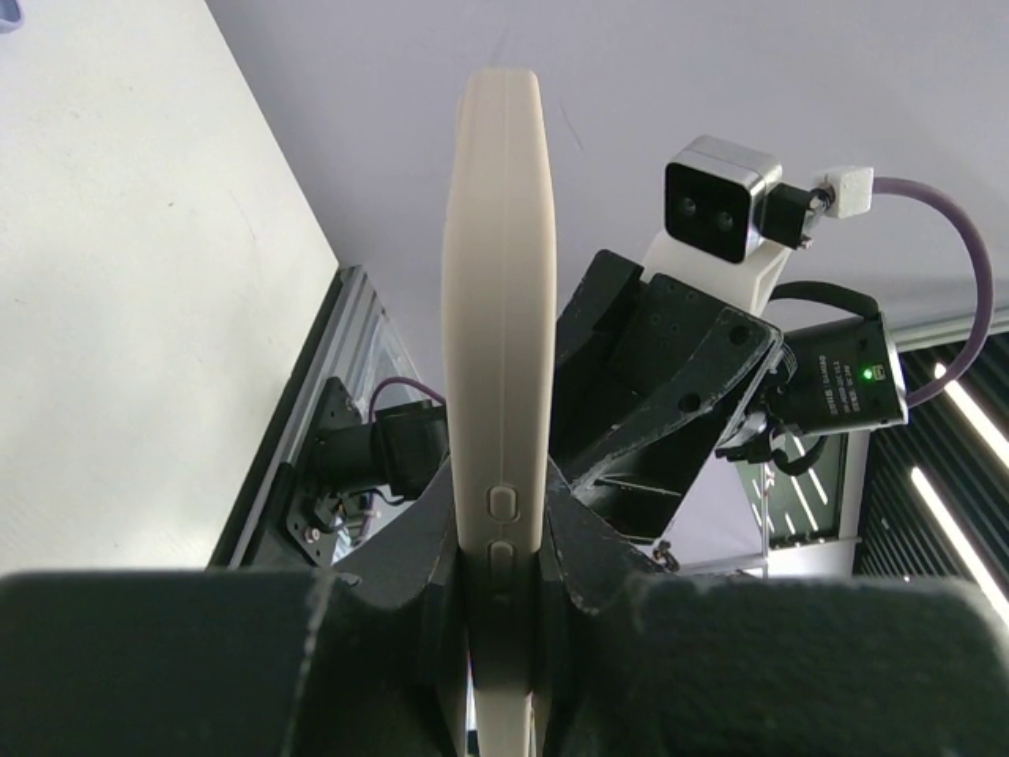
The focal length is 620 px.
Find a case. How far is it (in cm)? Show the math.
Position in the image: (498, 316)
Edges: (448, 413), (549, 413)
Apparent span = 549 - 448 = 101 px
Real span ≈ 1.2 cm
Depth = focal length * real span / apparent span = 620 * 1.2 / 101 = 7.4 cm
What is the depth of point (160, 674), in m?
0.03
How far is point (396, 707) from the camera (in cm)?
5.7
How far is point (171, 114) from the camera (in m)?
0.48
